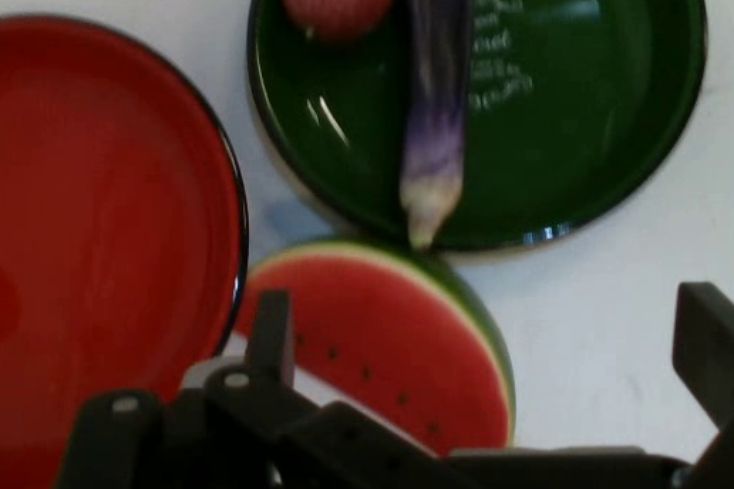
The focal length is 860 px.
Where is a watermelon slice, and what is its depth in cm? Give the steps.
Location: (391, 333)
Endpoints: (275, 256), (514, 404)
Size in pixels = sqrt((514 - 275)^2 + (404 - 256)^2) = 281 px
Actual size: about 12.4 cm
Depth = focal length * actual size / size in pixels = 860 * 12.4 / 281 = 38.0 cm
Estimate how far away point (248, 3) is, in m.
0.481
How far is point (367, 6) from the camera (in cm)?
42.4
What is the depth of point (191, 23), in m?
0.482
